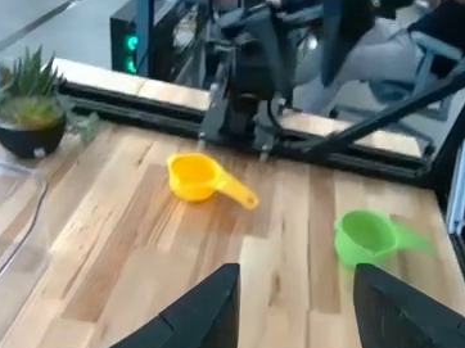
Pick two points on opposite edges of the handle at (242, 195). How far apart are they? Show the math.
True span ≈ 5.9 cm
Opposite edges: (222, 181), (257, 205)
Apparent span = sqrt((257 - 222)^2 + (205 - 181)^2) = 42 px
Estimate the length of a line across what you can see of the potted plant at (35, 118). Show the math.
True span ≈ 13.4 cm
Opposite edges: (5, 64), (54, 151)
Apparent span = sqrt((54 - 5)^2 + (151 - 64)^2) = 100 px
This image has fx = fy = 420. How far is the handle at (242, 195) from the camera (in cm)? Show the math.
Distance from the camera = focal length * true span / apparent span = 420 * 5.9 / 42 = 59.0 cm
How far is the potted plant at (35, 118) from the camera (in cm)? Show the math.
Distance from the camera = focal length * true span / apparent span = 420 * 13.4 / 100 = 56.3 cm
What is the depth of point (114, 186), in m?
0.592
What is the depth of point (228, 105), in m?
0.693
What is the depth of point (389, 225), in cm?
56.4
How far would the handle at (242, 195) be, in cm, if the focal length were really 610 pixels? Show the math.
Distance from the camera = focal length * true span / apparent span = 610 * 5.9 / 42 = 85.7 cm
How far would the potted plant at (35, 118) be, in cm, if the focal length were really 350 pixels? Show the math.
Distance from the camera = focal length * true span / apparent span = 350 * 13.4 / 100 = 46.9 cm
